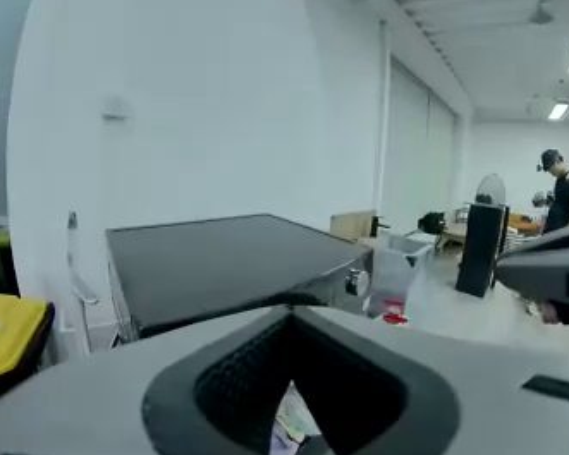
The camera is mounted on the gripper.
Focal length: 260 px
lens-to-pixel (x=379, y=55) distance: 1.88m
pixel (x=389, y=21) compared to pixel (x=456, y=102), nearer: pixel (x=389, y=21)
estimated depth of pixel (x=299, y=112): 1.41m
pixel (x=513, y=191) distance to camera: 4.45m
pixel (x=104, y=220) camera depth: 0.88m
range to pixel (x=339, y=11): 1.43m
distance between pixel (x=104, y=220) and pixel (x=513, y=191): 6.62m
pixel (x=456, y=102) / pixel (x=299, y=112) distance: 4.31m
